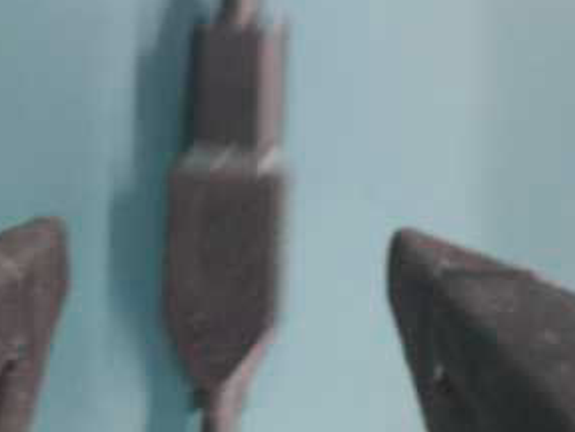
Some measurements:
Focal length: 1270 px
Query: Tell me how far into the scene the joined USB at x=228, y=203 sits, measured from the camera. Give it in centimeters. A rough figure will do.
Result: Around 20 cm.
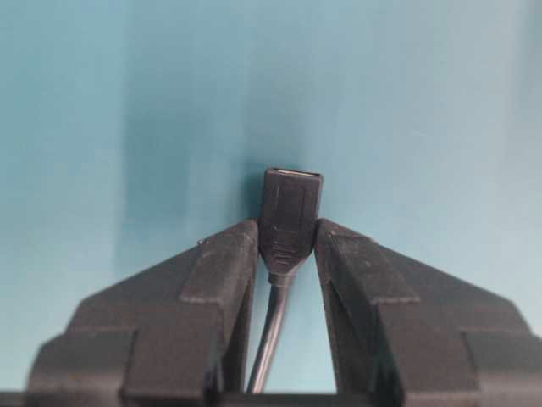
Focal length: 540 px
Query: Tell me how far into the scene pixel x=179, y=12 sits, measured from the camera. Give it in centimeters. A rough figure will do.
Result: Around 16 cm.
